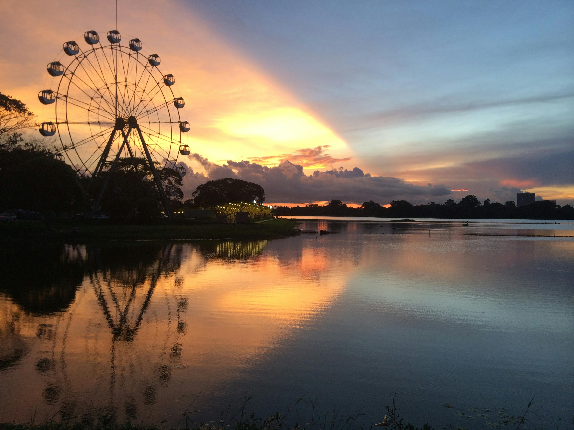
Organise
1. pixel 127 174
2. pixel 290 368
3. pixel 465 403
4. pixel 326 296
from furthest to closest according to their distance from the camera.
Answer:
pixel 127 174
pixel 326 296
pixel 290 368
pixel 465 403

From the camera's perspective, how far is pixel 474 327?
10305 mm

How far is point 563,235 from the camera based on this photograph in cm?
6706

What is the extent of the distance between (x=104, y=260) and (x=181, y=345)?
15.4m

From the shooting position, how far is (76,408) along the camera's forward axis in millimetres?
5469

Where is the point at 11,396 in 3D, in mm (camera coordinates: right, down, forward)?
(-3773, 2481, 5746)

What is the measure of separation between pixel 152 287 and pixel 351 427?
34.4ft

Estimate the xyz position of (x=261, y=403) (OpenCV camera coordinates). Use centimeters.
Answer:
(-36, 262, 583)

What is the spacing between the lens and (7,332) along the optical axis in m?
8.66

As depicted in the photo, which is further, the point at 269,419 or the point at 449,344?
the point at 449,344

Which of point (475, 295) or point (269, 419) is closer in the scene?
point (269, 419)

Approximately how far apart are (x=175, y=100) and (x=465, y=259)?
1225 inches

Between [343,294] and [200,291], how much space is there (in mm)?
4836

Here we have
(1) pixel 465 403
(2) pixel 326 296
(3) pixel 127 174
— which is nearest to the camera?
(1) pixel 465 403

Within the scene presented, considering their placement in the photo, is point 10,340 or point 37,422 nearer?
point 37,422

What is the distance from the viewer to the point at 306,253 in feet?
98.3

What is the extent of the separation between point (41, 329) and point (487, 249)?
34555 millimetres

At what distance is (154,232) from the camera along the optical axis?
39.4 m

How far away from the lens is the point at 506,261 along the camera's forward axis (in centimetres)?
2636

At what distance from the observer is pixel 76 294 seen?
12.8 m

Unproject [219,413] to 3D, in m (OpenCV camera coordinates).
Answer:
(-0.89, 2.60, 5.50)

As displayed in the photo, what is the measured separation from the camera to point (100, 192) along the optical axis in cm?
4425

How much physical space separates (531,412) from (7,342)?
8984 millimetres
